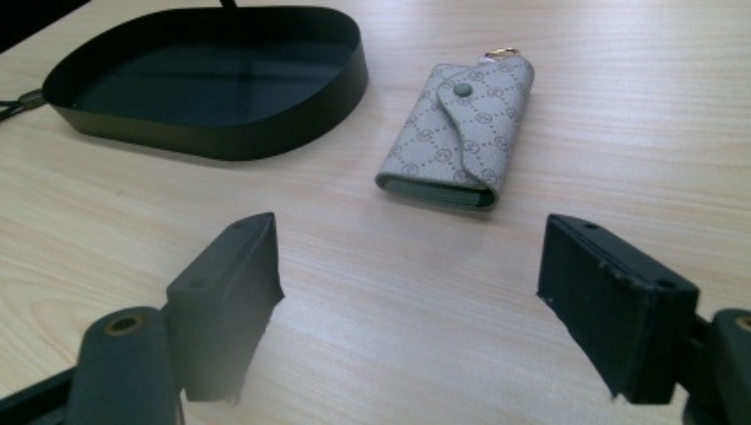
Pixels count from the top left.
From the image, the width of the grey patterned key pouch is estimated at 0.059 m.
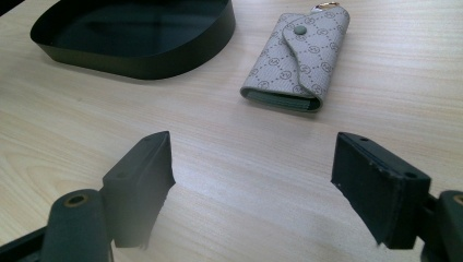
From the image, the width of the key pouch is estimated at 0.060 m.
